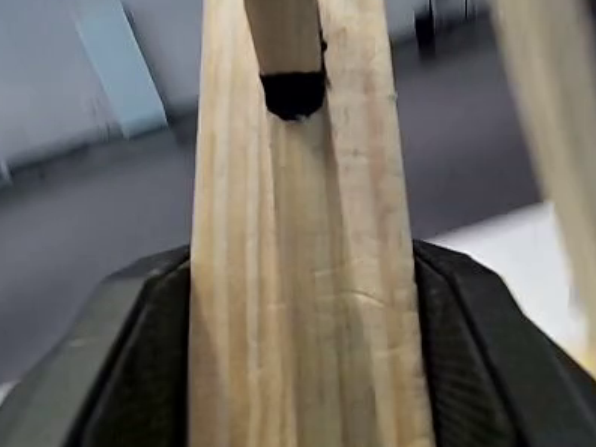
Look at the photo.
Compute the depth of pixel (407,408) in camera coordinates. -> 7.2 centimeters
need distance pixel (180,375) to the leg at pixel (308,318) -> 2.4 centimeters
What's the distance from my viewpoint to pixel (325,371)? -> 7.5 centimeters
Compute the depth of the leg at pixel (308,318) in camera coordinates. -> 7.8 centimeters
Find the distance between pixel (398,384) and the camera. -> 7.3 centimeters
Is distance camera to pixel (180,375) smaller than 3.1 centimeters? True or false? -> false
